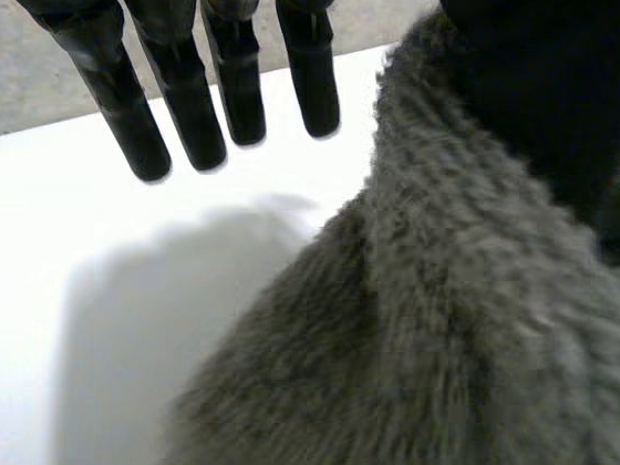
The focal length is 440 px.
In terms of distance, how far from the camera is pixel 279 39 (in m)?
0.596

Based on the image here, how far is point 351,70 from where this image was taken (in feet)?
1.998

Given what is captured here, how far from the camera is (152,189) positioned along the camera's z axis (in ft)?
1.330

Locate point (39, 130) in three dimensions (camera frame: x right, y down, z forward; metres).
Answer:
(-0.305, -0.115, 0.483)

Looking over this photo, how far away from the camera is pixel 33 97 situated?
0.483 meters

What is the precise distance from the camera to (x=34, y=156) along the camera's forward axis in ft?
1.452

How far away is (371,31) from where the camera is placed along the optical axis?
664 millimetres

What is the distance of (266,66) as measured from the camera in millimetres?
604

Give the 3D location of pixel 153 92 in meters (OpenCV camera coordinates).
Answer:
(-0.197, -0.176, 0.542)

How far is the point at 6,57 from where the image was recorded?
0.458 m

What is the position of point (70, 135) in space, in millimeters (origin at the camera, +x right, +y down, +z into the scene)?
(-264, -107, 473)

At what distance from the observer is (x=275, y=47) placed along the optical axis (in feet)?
1.962
